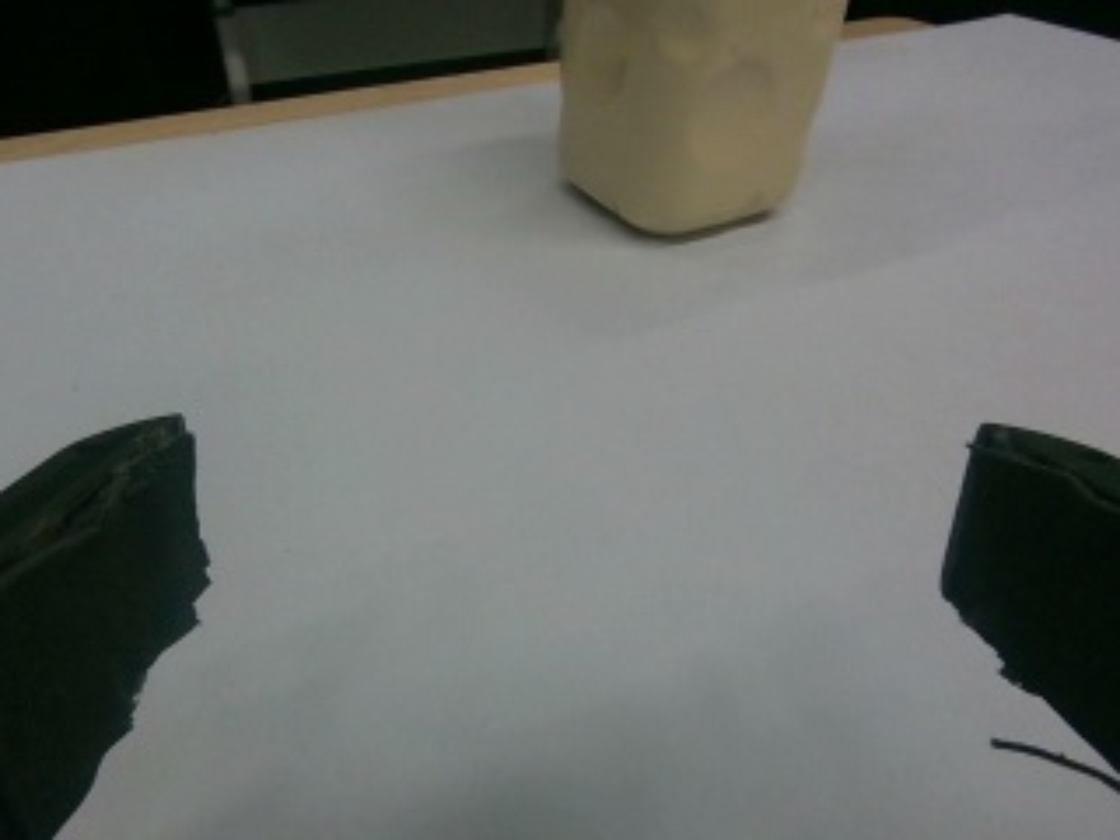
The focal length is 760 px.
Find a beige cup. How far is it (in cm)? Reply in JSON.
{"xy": [694, 75], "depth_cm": 25.4}
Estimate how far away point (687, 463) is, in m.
0.21
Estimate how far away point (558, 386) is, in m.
0.23
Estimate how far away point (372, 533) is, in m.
0.19
